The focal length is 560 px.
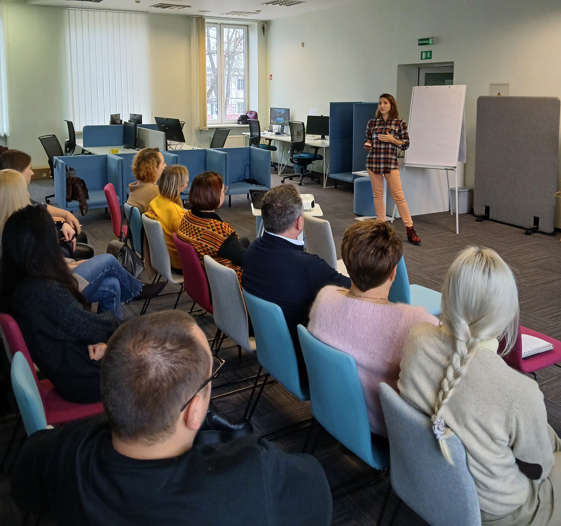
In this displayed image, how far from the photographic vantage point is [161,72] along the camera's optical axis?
35.8 ft

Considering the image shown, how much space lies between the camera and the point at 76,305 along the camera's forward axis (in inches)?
80.7

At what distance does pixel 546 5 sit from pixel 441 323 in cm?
601

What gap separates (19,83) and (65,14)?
1.44 metres

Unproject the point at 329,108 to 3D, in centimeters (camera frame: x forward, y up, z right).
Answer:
(926, 255, 81)

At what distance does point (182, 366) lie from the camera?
3.15 ft

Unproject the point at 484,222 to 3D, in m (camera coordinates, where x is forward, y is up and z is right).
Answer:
(6.95, 0.50, 2.52)

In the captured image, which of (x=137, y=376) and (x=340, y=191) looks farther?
(x=340, y=191)

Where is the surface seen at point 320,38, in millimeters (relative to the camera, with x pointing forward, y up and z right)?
(10008, 3982, 718)

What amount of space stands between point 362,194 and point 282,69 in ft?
16.9

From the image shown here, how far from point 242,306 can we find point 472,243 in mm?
4146

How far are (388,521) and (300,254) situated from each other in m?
1.05

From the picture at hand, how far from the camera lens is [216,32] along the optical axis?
11375mm

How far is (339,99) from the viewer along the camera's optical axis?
968 cm

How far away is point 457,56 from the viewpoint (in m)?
7.27

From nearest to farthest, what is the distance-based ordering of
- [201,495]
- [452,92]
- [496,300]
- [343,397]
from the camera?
[201,495]
[496,300]
[343,397]
[452,92]

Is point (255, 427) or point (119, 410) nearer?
point (119, 410)

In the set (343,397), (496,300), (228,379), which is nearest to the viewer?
(496,300)

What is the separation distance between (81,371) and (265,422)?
3.29ft

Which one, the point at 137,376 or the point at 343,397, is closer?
the point at 137,376

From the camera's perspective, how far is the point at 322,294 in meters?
1.88

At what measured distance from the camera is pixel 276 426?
2.67 m

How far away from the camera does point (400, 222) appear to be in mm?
6922
